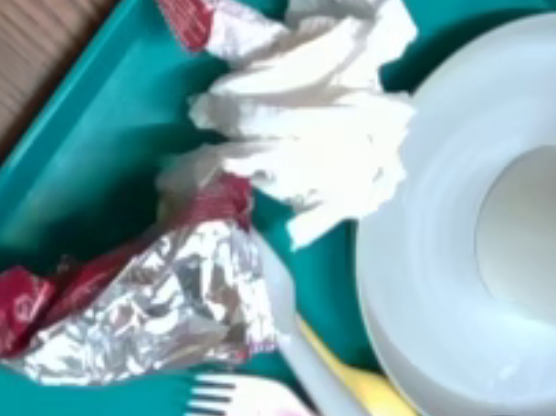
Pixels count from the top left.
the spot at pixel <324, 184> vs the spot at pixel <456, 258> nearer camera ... the spot at pixel <324, 184>
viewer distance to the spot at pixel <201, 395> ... 37 centimetres
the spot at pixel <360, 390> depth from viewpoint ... 39 centimetres
